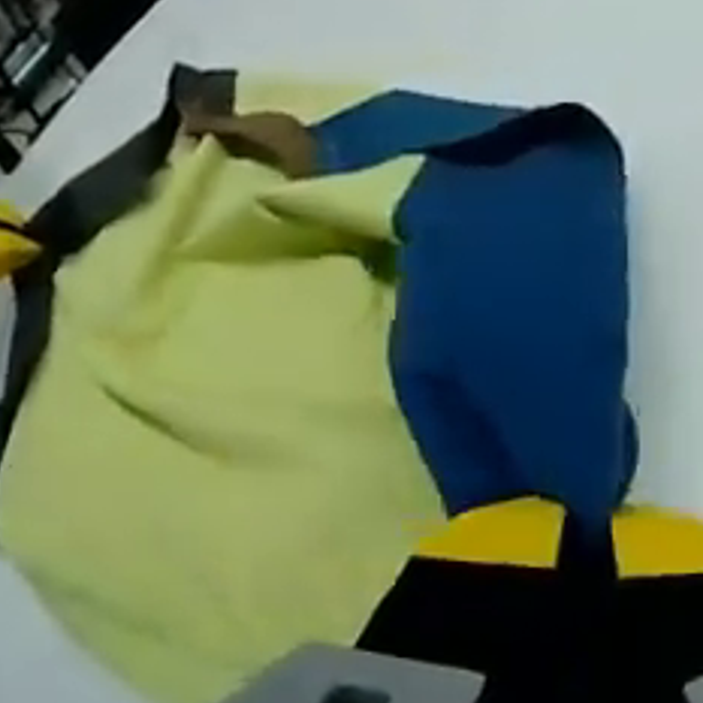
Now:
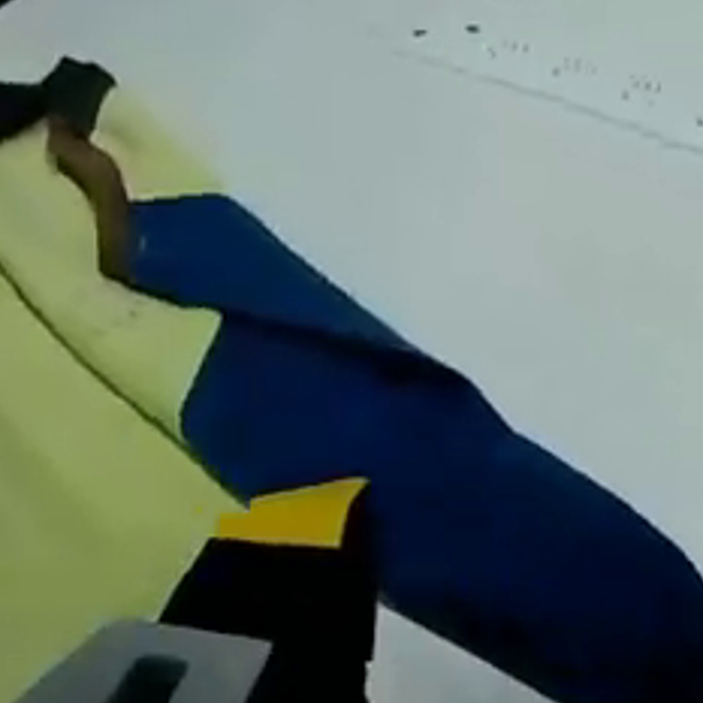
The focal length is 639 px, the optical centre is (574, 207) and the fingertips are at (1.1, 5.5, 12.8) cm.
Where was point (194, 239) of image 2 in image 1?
[380, 128]
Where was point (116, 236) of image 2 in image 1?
[304, 155]
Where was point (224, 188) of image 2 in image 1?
[396, 85]
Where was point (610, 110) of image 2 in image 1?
out of view
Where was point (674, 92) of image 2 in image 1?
out of view
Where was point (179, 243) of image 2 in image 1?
[366, 135]
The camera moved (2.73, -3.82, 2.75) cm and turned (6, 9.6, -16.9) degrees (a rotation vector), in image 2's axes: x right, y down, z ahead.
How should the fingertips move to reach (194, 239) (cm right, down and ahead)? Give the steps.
Match in image 1: (380, 128)
Lens distortion: too large to triangulate
Depth ≈ 23.1 cm
Right of the camera ≈ -15.8 cm
Down from the camera ≈ 1.4 cm
From the fingertips = (right, down, depth) − fingertips = (-15.8, 1.4, 23.1) − (1.1, 5.5, 12.8) = (-16.9, -4.1, 10.3) cm
Between the fingers? no
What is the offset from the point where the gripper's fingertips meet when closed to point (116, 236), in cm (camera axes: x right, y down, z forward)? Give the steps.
Match in image 1: (304, 155)
Lens distortion: too large to triangulate
Depth ≈ 22.5 cm
Right of the camera ≈ -19.9 cm
Down from the camera ≈ 1.3 cm
From the fingertips = (right, down, depth) − fingertips = (-19.9, 1.3, 22.5) − (1.1, 5.5, 12.8) = (-21.0, -4.2, 9.7) cm
Between the fingers? no
